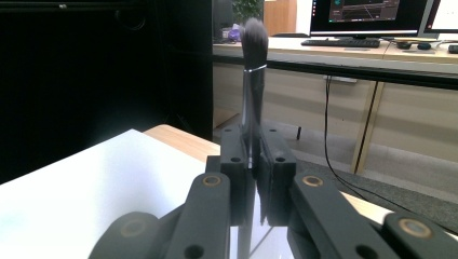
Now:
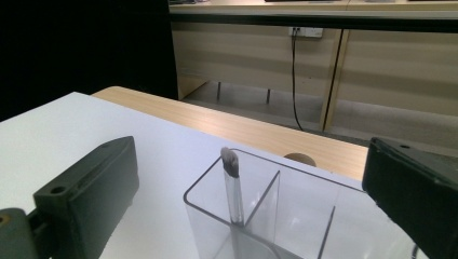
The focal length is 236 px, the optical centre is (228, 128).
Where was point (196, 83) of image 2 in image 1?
[228, 114]
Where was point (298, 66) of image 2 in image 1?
[331, 107]
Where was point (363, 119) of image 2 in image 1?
[399, 164]
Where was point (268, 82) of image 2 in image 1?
[300, 120]
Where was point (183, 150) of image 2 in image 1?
hidden
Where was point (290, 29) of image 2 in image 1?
[324, 73]
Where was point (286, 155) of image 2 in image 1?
hidden
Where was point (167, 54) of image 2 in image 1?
[207, 89]
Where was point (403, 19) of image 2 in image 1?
[442, 77]
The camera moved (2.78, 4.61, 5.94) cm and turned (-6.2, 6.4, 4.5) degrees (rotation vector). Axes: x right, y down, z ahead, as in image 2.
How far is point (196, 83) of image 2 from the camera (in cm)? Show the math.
Same point in image 1: (228, 114)
Lens distortion: small
Without the rotation = (228, 114) rotated by (6.2, -6.4, -4.5) degrees = (199, 89)
Disparity in y = 89 - 83 = 6 px, too small to triangulate
Estimated depth ≈ 213.6 cm
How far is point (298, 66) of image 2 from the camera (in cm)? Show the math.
Same point in image 1: (331, 107)
Lens distortion: small
Without the rotation = (331, 107) rotated by (6.2, -6.4, -4.5) degrees = (300, 75)
Disparity in y = 75 - 66 = 9 px, too small to triangulate
Estimated depth ≈ 137.2 cm
